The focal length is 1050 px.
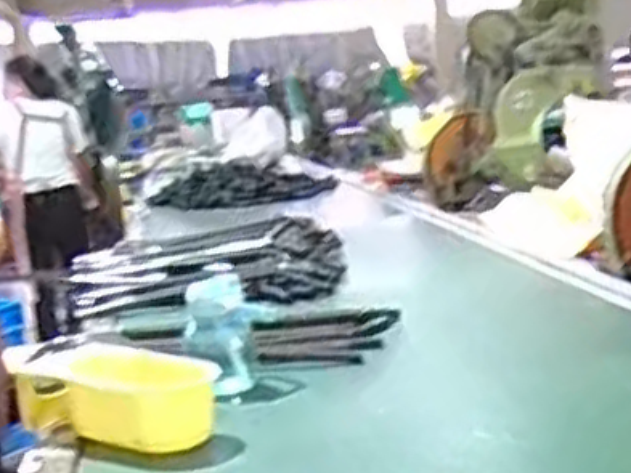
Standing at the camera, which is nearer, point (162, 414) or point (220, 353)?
point (162, 414)

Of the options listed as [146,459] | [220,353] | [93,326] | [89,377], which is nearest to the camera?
[146,459]

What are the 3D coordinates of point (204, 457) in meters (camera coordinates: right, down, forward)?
(-0.142, 0.285, 1.370)

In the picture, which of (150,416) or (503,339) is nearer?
(150,416)

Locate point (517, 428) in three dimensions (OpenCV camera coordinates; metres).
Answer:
(0.273, 0.260, 1.422)

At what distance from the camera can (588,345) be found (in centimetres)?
163.3

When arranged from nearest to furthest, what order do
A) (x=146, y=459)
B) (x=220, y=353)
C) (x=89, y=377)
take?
(x=146, y=459) → (x=89, y=377) → (x=220, y=353)

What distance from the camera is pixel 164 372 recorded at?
1442 millimetres

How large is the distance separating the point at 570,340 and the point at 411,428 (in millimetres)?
338

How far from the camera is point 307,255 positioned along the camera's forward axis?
102.03 inches

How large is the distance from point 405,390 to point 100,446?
0.447m

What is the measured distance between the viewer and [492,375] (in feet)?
5.078

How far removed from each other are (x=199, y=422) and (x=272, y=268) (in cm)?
104.4

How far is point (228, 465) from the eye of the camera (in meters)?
1.355

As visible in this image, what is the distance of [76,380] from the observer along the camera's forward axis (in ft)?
4.973

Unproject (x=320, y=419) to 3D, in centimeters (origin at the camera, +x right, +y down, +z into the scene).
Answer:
(0.7, 27.0, 156.7)

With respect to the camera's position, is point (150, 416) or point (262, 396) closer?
point (150, 416)

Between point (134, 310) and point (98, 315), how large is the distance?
9.5 cm

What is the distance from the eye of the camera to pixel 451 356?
1.610 m

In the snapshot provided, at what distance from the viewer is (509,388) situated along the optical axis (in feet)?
4.952

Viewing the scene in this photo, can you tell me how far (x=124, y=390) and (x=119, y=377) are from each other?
20mm

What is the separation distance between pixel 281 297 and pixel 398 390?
854mm

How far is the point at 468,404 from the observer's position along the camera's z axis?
1.501 meters
